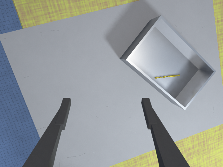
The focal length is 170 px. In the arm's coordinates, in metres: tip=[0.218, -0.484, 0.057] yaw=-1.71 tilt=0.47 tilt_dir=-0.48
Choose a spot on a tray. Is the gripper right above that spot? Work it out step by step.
Tray: pixel (168, 61)
Where the gripper would land: (94, 79)
Offset right in the picture ≈ 0.141 m
Offset up in the picture ≈ 0.033 m
Picture right, in the arm's axes = (cos(yaw), sin(yaw)) = (cos(-1.71), sin(-1.71)) = (-0.139, -0.990)
Picture up, in the arm's axes = (-sin(yaw), cos(yaw)) = (0.990, -0.139)
Move = offset right × picture right + offset up × picture up = 0.141 × (-0.139, -0.990) + 0.033 × (0.990, -0.139) = (0.013, -0.144) m
Target = tip + move = (0.218, -0.484) + (0.013, -0.144) = (0.231, -0.628) m
Length of the move = √(0.013² + (-0.144)²) = 0.145 m
Lined up (within 0.02 m)? 0.145 ≥ 0.02, so no
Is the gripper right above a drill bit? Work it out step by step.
Drill bit: pixel (168, 76)
Where the gripper would land: (94, 79)
Offset right in the picture ≈ 0.141 m
Offset up in the picture ≈ 0.005 m
Picture right, in the arm's axes = (cos(yaw), sin(yaw)) = (cos(-1.71), sin(-1.71)) = (-0.139, -0.990)
Picture up, in the arm's axes = (-sin(yaw), cos(yaw)) = (0.990, -0.139)
Move = offset right × picture right + offset up × picture up = 0.141 × (-0.139, -0.990) + 0.005 × (0.990, -0.139) = (-0.015, -0.140) m
Target = tip + move = (0.218, -0.484) + (-0.015, -0.140) = (0.203, -0.624) m
Length of the move = √((-0.015)² + (-0.140)²) = 0.141 m
Lined up (within 0.02 m)? 0.141 ≥ 0.02, so no
